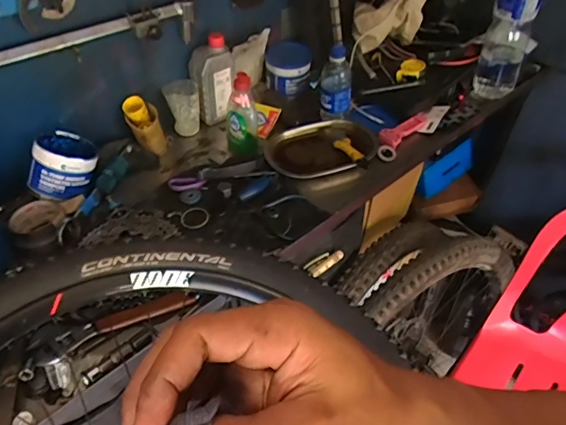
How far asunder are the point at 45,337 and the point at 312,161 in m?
0.564

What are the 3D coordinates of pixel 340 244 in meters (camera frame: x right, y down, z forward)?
(0.125, 0.069, 1.017)

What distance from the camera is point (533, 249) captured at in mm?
1054

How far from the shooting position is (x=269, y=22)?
1.028m

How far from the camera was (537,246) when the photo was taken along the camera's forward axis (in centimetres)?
104.5

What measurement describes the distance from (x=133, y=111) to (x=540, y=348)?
41.02 inches

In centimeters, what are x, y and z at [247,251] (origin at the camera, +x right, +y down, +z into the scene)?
(-5.0, 5.6, 67.4)

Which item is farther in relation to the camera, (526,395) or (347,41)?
(347,41)

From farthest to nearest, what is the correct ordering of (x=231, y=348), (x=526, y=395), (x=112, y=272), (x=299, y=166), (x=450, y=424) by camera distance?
(x=299, y=166) > (x=112, y=272) > (x=526, y=395) > (x=450, y=424) > (x=231, y=348)

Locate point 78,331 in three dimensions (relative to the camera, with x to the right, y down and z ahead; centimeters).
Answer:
(-29.1, 17.0, 66.7)

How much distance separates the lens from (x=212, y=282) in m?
0.660

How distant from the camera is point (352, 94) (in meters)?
1.027

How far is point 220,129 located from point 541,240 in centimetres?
74.3

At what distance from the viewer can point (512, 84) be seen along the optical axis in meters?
1.106

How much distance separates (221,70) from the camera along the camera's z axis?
3.095ft

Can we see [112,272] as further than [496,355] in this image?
No

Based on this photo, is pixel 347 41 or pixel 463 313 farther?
pixel 463 313

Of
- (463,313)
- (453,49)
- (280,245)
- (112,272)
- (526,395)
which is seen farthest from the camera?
(463,313)

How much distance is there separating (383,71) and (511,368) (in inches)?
29.87

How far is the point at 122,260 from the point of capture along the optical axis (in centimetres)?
63.2

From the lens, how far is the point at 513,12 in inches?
37.84

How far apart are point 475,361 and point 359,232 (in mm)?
439

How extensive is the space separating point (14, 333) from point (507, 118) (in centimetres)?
115.6
